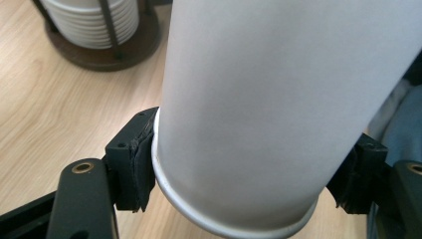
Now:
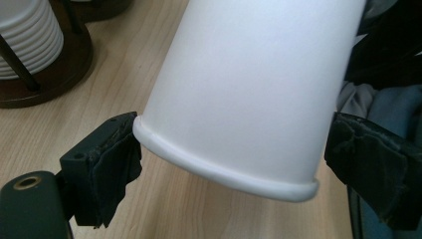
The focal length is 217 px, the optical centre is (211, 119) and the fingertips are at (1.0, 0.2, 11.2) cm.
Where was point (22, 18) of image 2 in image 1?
[122, 2]
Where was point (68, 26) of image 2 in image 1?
[143, 8]
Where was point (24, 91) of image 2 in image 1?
[111, 59]
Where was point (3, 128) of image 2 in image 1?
[95, 86]
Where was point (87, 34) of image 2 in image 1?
[154, 15]
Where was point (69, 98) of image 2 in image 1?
[140, 67]
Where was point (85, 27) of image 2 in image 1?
[153, 9]
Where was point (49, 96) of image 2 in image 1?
[127, 64]
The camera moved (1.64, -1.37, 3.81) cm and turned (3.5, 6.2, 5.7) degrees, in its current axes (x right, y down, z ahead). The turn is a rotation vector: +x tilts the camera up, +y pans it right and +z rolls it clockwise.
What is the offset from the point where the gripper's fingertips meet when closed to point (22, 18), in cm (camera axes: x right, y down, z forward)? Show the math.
Match in image 1: (122, 2)
Lens distortion: small
Without the rotation = (122, 2) rotated by (-3.5, -6.2, -5.7) degrees = (85, 23)
Disparity in x = 85 - 22 = 63 px
Pixels from centre = 85 - 211 = -126 px
Depth = (focal length × move right - pixels from centre × move ahead) / disparity = (217 × 1.64 - (-126) × 3.81) / 63 = (355.88 - (-480.06)) / 63 = 835.94 / 63 = 13.3 cm
Right of the camera ≈ -11.7 cm
Down from the camera ≈ -6.3 cm
From the fingertips = (right, down, depth) - fingertips = (-11.7, -6.3, 13.3) - (1.0, 0.2, 11.2) = (-12.7, -6.5, 2.1) cm
Would the fingertips close on that exact spot? no
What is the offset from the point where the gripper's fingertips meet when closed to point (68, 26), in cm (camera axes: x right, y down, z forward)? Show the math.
Match in image 1: (143, 8)
Lens distortion: small
Without the rotation = (143, 8) rotated by (-3.5, -6.2, -5.7) degrees = (108, 28)
Disparity in x = 108 - 68 = 40 px
Pixels from centre = 108 - 211 = -103 px
Depth = (focal length × move right - pixels from centre × move ahead) / disparity = (217 × 1.64 - (-103) × 3.81) / 40 = (355.88 - (-392.43)) / 40 = 748.31 / 40 = 18.7 cm
Right of the camera ≈ -12.5 cm
Down from the camera ≈ -8.1 cm
From the fingertips = (right, down, depth) - fingertips = (-12.5, -8.1, 18.7) - (1.0, 0.2, 11.2) = (-13.5, -8.3, 7.5) cm
Would the fingertips close on that exact spot? no
